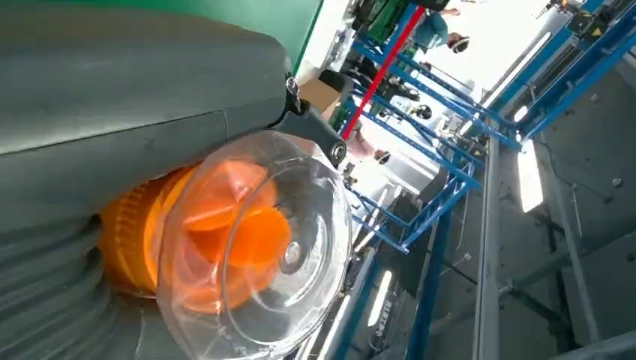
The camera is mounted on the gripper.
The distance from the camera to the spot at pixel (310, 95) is 106.7 cm.
